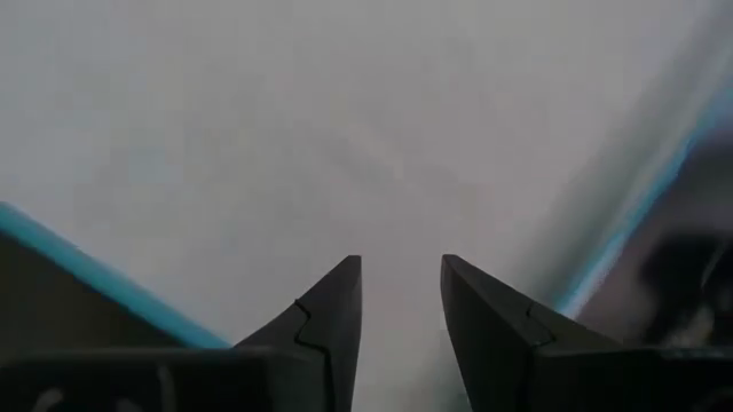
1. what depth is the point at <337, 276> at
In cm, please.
About 8.9 centimeters.
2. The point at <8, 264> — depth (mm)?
About 110 millimeters.
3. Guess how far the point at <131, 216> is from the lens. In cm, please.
About 12.1 centimeters.
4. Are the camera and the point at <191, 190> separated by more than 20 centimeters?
No.
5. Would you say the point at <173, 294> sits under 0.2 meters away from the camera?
Yes.
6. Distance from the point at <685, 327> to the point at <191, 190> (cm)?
About 27.0 centimeters.
